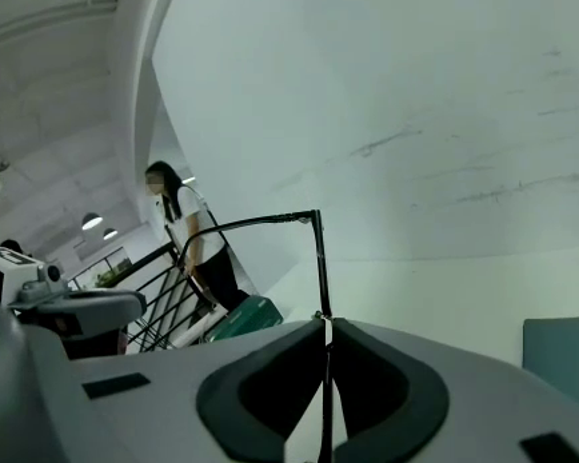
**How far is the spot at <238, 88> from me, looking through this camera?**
55.5 cm.

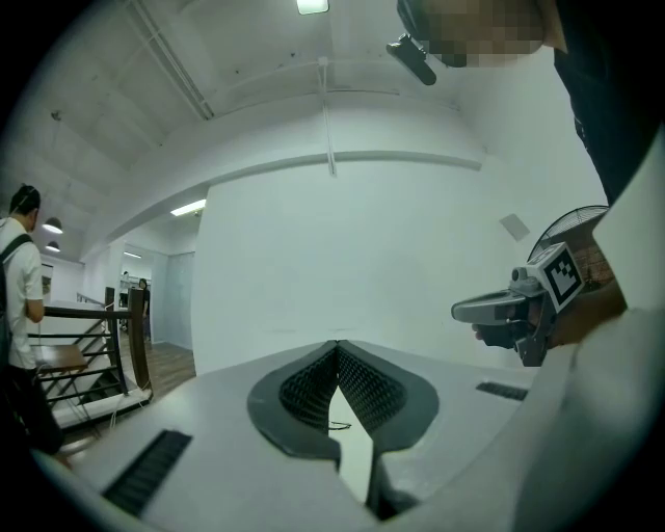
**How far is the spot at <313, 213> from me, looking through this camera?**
92.3 cm.

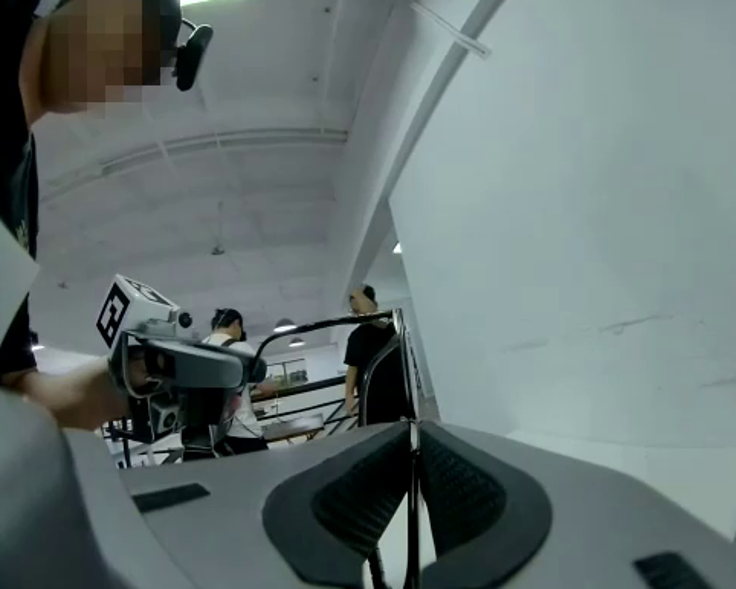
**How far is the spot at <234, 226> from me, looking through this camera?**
380.6 cm.

